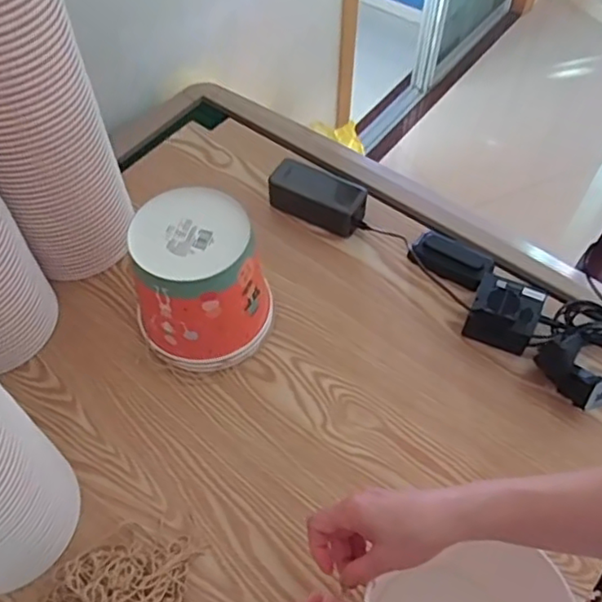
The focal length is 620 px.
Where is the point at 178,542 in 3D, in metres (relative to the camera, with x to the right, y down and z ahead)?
(-0.126, 0.248, 0.607)

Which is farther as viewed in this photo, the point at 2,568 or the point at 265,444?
the point at 265,444

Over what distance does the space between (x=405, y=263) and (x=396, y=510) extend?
0.447 metres

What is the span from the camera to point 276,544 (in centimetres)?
61.4

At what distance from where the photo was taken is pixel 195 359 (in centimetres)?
71.1

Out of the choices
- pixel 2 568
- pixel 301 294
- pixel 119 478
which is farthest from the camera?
pixel 301 294

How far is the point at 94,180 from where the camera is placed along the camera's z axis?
0.746 meters

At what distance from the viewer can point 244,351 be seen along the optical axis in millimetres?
741

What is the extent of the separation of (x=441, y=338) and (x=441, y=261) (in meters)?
0.111

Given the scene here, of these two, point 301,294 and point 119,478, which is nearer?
point 119,478

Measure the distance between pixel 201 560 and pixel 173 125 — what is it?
69.8 centimetres

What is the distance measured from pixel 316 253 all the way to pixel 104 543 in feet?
1.474

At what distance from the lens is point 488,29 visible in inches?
93.20

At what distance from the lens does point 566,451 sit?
67.6cm

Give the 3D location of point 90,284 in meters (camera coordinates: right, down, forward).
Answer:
(-0.278, -0.019, 0.809)

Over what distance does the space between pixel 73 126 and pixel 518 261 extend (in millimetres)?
577

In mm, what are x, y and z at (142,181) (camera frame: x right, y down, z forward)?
(-229, -168, 899)

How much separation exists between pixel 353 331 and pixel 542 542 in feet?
1.236

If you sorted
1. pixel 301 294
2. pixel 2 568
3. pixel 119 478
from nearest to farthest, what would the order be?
pixel 2 568 < pixel 119 478 < pixel 301 294

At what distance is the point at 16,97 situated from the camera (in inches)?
24.53

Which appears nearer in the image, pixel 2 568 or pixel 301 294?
pixel 2 568

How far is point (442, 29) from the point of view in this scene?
2.168m

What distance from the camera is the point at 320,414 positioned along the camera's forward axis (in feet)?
2.296
